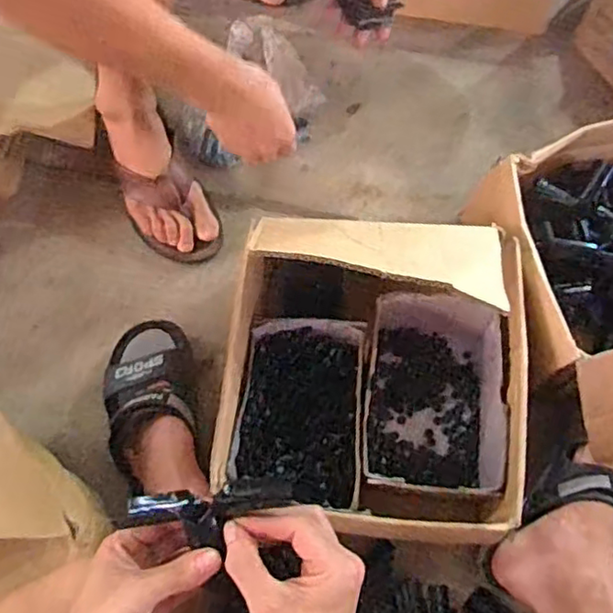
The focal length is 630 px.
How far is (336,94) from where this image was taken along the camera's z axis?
94.9 cm

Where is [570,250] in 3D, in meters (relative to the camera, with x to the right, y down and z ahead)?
(0.308, -0.066, 0.734)

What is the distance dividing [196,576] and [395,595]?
311mm

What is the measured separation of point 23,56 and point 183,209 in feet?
0.960

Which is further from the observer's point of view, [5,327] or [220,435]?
[5,327]

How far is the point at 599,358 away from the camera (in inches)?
23.57

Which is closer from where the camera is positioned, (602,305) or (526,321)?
(526,321)

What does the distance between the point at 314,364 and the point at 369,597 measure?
253 mm

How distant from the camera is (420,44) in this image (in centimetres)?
99.7

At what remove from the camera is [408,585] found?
0.671 metres

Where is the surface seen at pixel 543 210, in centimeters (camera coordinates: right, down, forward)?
(28.6, -11.6, 75.9)

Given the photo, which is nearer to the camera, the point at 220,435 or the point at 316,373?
the point at 220,435

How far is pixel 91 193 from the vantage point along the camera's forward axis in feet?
2.973

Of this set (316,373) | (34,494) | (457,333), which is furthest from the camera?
(457,333)

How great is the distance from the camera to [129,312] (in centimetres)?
82.4

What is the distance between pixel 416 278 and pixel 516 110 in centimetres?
47.6

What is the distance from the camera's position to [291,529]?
43.5cm

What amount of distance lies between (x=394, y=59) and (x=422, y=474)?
635 mm

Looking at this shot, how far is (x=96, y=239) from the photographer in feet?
2.826

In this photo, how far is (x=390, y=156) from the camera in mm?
906

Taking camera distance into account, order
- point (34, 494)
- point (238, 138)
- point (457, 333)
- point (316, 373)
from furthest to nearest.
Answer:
point (457, 333) → point (316, 373) → point (238, 138) → point (34, 494)

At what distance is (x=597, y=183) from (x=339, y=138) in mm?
354

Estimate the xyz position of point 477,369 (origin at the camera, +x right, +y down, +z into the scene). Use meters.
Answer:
(0.207, 0.076, 0.763)
